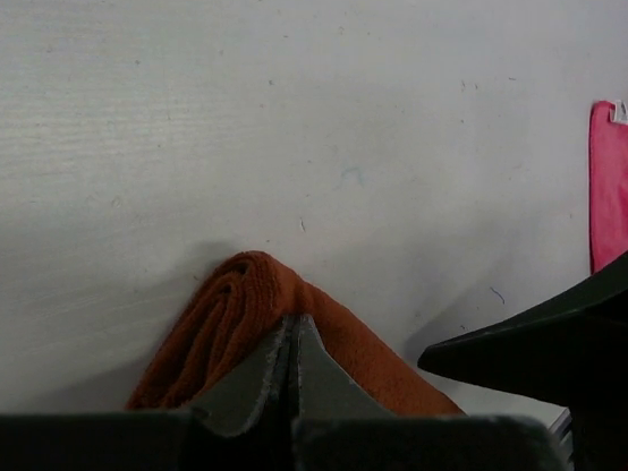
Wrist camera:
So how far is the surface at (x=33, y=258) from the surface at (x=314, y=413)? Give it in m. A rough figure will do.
0.09
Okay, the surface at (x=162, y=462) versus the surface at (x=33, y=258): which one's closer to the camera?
surface at (x=162, y=462)
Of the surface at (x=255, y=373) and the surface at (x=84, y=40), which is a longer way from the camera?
surface at (x=84, y=40)
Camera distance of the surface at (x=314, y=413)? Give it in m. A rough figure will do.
0.07
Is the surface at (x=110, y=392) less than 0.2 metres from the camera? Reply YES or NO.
YES
